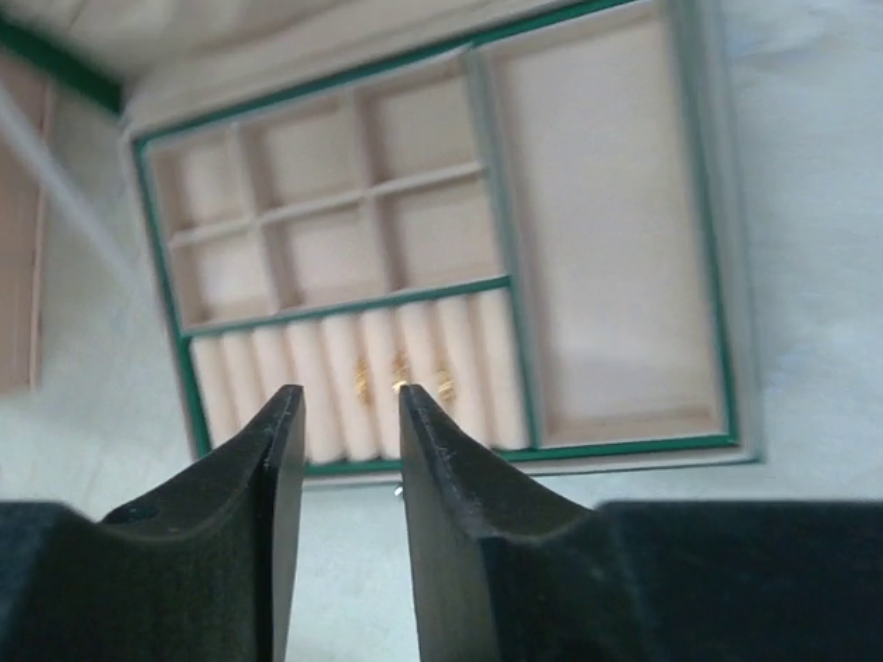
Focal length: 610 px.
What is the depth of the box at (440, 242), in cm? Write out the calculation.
Real size ≈ 22.7 cm
Edge pixels: (156, 267), (739, 216)
Size in the image = √((739 − 156)² + (267 − 216)²) = 585 px
Distance from the camera = focal length × real size ÷ size in the image = 610 × 22.7 ÷ 585 = 23.7 cm
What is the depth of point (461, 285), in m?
0.230
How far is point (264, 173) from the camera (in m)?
0.263
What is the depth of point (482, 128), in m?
0.221
